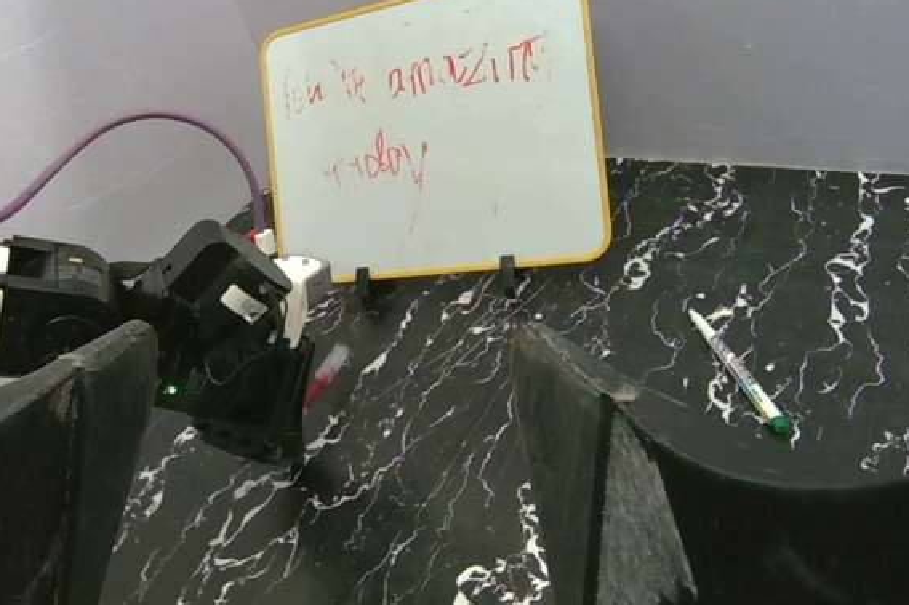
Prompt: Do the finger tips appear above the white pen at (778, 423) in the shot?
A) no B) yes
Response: B) yes

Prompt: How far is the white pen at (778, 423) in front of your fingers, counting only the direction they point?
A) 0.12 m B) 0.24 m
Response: A) 0.12 m

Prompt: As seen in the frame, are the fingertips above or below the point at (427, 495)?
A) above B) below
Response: A) above

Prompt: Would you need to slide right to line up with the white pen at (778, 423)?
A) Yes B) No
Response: A) Yes

